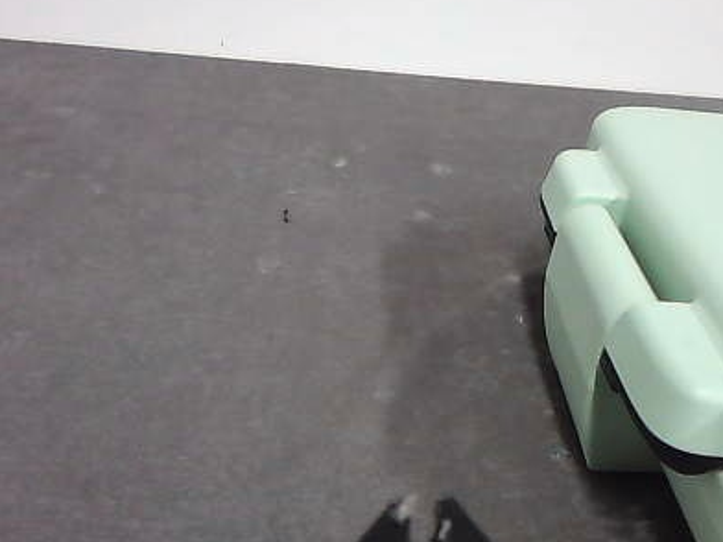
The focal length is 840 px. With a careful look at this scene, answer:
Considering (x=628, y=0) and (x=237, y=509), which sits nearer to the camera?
(x=237, y=509)

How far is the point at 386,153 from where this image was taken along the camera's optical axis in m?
0.549

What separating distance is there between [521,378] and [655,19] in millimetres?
460

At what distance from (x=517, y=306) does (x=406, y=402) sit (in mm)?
95

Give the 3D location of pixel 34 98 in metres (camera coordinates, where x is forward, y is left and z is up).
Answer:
(0.587, 0.217, 0.114)

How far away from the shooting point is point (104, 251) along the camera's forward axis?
1.357 feet

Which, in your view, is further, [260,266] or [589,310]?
[260,266]

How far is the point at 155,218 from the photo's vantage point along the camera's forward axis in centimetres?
44.7

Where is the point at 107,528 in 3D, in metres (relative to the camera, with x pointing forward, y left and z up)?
(0.264, 0.079, -0.080)

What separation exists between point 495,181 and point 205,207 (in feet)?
0.592

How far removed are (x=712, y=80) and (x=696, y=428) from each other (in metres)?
0.578

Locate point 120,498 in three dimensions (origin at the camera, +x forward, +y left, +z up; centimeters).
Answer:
(27.5, 7.8, -7.4)

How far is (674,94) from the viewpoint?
28.31 inches

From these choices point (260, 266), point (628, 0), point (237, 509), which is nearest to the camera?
point (237, 509)

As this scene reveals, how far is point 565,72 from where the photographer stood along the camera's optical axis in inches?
28.01

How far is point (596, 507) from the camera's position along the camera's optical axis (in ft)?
0.923

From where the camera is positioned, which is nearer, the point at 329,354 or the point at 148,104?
the point at 329,354

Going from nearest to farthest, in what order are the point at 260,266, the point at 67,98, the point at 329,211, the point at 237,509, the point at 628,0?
the point at 237,509
the point at 260,266
the point at 329,211
the point at 67,98
the point at 628,0

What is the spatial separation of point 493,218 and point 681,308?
0.234 metres

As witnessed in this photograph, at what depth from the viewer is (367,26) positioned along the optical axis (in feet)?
2.278

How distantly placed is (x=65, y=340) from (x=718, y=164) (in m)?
0.271

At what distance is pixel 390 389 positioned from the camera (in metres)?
0.333

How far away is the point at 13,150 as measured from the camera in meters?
0.510
